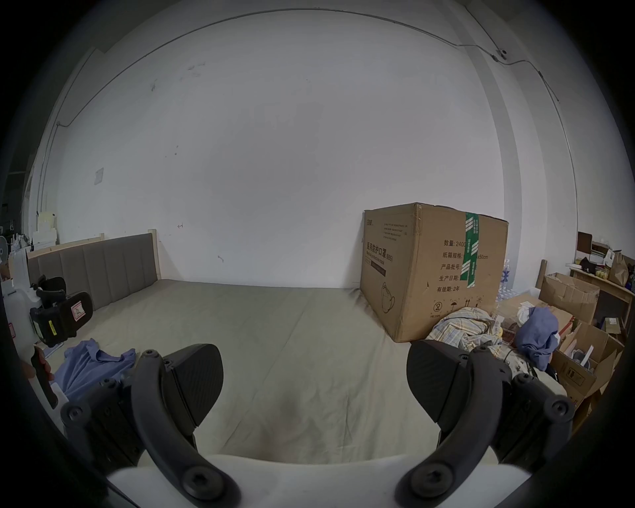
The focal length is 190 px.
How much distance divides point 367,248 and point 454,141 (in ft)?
3.741

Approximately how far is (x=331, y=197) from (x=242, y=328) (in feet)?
2.808

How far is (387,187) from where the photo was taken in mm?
1095

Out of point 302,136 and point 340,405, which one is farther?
point 302,136

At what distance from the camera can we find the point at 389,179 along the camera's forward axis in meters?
1.084

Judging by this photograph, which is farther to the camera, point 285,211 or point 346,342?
point 285,211

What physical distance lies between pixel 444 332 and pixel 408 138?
119.2cm

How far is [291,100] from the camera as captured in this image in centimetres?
96.5

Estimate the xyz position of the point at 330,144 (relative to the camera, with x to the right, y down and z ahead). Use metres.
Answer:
(0.082, -0.680, 1.036)

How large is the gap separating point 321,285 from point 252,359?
2.439 ft

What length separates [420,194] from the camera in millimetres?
1106

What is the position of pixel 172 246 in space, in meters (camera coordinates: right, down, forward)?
(-1.062, -0.057, 1.111)

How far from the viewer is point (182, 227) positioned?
1092 millimetres

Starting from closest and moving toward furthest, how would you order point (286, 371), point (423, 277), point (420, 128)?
point (286, 371) → point (423, 277) → point (420, 128)

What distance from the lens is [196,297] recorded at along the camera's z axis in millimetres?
881

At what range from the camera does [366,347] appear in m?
0.585

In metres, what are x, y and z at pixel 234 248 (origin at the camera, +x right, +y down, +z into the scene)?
(-0.536, -0.037, 1.135)

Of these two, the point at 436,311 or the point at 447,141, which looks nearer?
the point at 436,311

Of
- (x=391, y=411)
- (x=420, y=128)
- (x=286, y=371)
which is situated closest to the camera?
(x=391, y=411)

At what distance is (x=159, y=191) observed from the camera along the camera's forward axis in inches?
40.65

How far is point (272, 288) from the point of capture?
3.665 feet

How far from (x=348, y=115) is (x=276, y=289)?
120.8cm

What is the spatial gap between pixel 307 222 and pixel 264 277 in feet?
1.453
